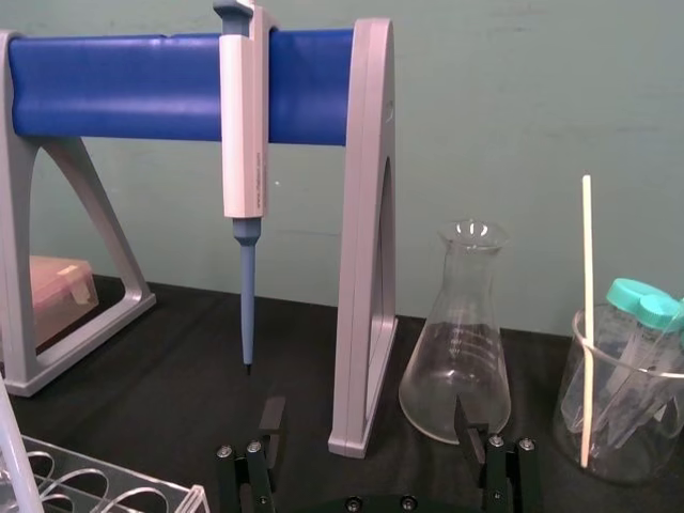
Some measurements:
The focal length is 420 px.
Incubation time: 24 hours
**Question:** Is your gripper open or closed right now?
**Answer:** My gripper is open.

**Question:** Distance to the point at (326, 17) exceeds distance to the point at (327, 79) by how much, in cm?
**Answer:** Around 33.3 centimetres, I think.

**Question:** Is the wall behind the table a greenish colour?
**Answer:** Yes, it is.

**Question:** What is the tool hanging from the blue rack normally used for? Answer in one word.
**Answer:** Pipetting

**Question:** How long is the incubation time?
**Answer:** The incubation time is 24 hours.

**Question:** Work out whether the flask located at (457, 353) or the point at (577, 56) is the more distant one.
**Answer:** That would be the point at (577, 56).

